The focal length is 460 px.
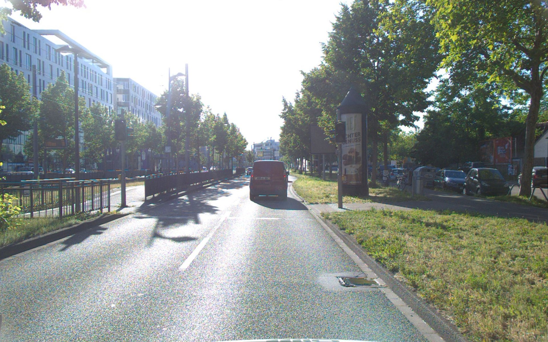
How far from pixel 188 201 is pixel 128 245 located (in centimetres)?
1242

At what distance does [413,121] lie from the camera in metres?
28.1

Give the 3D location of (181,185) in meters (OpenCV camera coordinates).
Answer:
(-5.76, 0.97, 27.33)

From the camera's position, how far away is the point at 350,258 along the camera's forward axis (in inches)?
325

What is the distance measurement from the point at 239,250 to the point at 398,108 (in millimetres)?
20121

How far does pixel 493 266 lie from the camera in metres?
6.47

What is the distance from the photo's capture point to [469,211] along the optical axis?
47.9ft

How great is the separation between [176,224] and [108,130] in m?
37.9

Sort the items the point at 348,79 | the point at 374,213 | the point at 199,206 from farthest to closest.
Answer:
1. the point at 348,79
2. the point at 199,206
3. the point at 374,213

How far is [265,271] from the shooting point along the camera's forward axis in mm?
7194

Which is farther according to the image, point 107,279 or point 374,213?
point 374,213

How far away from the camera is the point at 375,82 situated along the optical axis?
91.0ft

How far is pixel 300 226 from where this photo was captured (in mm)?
12676

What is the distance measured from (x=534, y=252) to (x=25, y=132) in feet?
98.8

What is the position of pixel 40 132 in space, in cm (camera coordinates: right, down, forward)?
(-1942, -279, 3769)

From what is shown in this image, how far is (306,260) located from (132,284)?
3022mm

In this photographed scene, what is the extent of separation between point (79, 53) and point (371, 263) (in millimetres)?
10044

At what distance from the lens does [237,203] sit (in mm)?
19991

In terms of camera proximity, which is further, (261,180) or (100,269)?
(261,180)

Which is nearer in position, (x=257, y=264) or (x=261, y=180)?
(x=257, y=264)

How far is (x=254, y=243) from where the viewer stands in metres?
9.74

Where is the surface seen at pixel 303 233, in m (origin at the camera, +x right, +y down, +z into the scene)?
(0.61, 1.51, 11.15)

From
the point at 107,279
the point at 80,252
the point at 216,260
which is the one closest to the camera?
the point at 107,279
